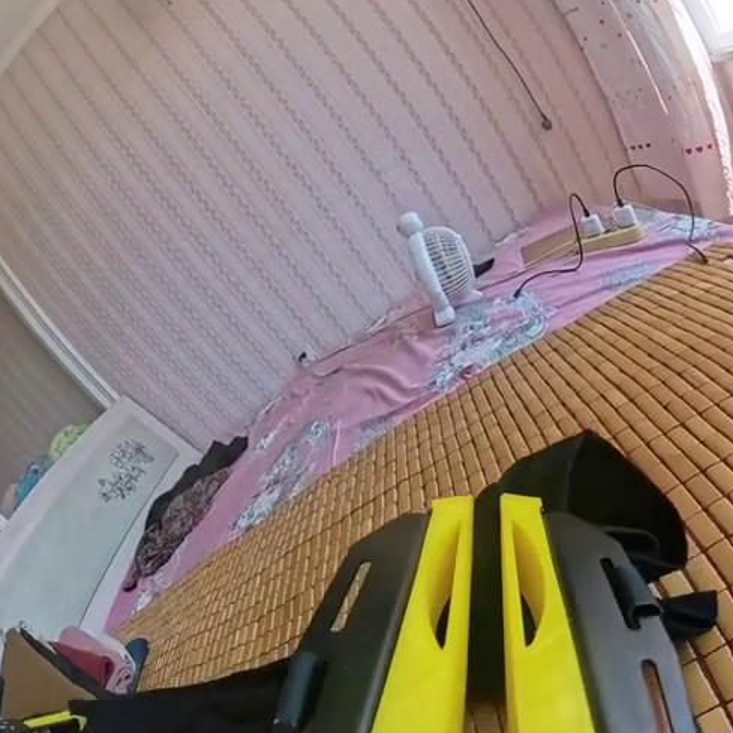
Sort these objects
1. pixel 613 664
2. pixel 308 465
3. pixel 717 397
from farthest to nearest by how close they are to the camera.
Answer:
pixel 308 465
pixel 717 397
pixel 613 664

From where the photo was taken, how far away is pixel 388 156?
1.71 meters

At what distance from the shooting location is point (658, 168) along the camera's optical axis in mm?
1474

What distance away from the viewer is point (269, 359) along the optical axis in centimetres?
203.0

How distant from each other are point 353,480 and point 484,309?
1.922ft

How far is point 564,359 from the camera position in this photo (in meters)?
0.65

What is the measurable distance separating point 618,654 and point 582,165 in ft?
6.75

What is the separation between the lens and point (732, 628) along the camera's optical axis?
175 millimetres

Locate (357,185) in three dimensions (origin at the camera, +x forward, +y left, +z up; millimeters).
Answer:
(1757, 67, 756)

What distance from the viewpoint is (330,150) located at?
5.619 feet

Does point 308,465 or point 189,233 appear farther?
point 189,233

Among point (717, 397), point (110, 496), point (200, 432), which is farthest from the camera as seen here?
point (200, 432)

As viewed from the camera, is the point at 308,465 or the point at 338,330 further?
the point at 338,330

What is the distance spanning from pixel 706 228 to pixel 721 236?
0.07 metres

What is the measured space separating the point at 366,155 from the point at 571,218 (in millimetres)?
850

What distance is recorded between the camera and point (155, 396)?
210.8cm

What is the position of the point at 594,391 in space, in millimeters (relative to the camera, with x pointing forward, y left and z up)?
(521, -307, -22)

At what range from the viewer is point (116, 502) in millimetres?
1630

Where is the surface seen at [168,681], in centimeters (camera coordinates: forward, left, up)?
(67.0, 45.5, -58.2)

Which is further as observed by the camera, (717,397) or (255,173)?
(255,173)

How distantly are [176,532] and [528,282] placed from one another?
1.33 meters

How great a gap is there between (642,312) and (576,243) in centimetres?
57.4

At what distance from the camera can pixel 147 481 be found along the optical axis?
1.82 meters
